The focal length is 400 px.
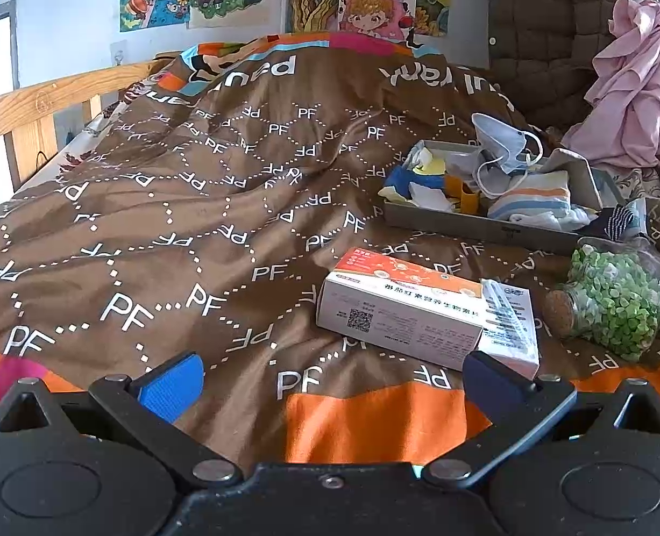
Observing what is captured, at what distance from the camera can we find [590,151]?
24.65 inches

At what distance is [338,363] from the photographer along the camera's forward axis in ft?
0.931

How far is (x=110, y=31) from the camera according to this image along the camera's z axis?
3.432 feet

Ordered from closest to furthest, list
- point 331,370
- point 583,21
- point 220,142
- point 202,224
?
point 331,370, point 202,224, point 220,142, point 583,21

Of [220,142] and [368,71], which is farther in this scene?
[368,71]

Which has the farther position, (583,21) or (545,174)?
(583,21)

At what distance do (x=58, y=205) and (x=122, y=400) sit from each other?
0.331 m

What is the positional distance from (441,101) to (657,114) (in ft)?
1.449

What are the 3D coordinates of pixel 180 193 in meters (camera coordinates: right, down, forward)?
(-0.166, -0.082, 0.421)

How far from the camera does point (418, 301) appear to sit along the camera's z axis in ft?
0.990

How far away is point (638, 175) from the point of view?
52.9cm

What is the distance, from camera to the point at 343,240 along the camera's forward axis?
46.9 centimetres

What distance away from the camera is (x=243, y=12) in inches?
42.26

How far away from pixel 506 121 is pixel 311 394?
0.706 meters

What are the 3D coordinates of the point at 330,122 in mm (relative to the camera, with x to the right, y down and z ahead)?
(0, -260, 691)

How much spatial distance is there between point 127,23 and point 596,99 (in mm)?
1370

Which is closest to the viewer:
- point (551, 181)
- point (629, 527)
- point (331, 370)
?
point (629, 527)

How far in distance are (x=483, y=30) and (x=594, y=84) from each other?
623 millimetres

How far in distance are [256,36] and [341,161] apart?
789mm

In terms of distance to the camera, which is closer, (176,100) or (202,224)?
(202,224)

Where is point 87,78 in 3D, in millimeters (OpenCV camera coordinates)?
(-473, -364, 615)

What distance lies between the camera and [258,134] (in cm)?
64.1

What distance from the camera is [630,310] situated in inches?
12.04
